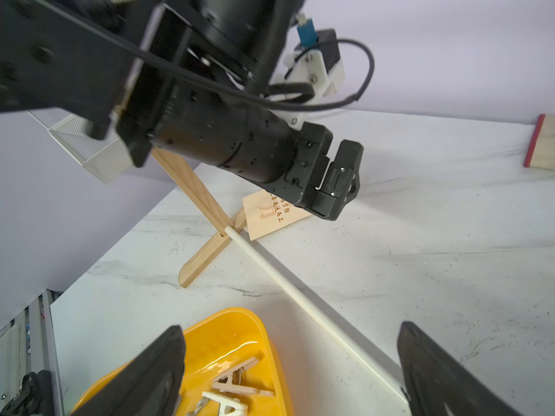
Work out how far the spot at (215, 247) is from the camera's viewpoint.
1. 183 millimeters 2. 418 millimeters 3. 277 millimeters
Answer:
2
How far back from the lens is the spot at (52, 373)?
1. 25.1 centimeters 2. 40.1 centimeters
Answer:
2
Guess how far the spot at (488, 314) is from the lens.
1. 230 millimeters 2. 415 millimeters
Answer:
1
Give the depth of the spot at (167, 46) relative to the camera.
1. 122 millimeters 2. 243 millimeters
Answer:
1
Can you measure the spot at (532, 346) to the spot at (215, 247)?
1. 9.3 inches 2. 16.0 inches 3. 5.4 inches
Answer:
2
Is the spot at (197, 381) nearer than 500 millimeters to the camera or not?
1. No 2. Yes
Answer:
2
